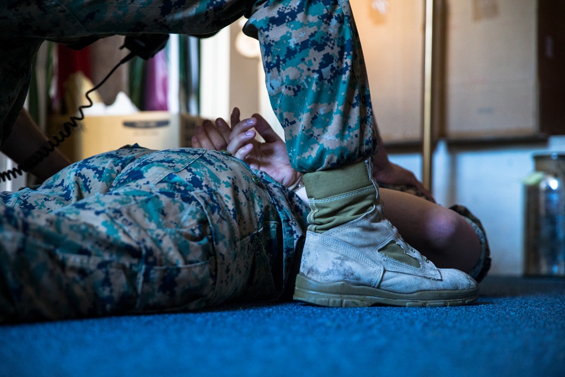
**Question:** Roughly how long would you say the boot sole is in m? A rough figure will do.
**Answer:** 0.3 meters.

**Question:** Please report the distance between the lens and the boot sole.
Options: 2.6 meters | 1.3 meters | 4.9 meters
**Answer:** 1.3 meters

